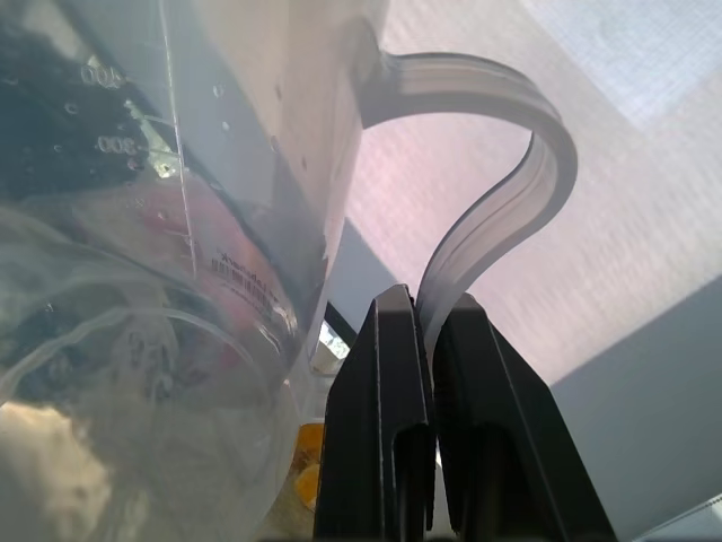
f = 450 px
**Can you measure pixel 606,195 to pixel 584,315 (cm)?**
My estimate is 16.0 cm.

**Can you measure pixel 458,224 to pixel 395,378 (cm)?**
My estimate is 3.1 cm.

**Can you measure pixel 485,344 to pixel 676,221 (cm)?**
My estimate is 52.8 cm.

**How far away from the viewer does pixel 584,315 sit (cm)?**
Estimated at 56.8 cm.

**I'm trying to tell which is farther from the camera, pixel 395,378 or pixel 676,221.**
I think pixel 676,221.

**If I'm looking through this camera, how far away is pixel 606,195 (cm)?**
Roughly 49.3 cm from the viewpoint.

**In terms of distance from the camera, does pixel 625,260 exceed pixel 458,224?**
Yes.

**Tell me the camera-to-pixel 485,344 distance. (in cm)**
I'd estimate 7.3 cm.

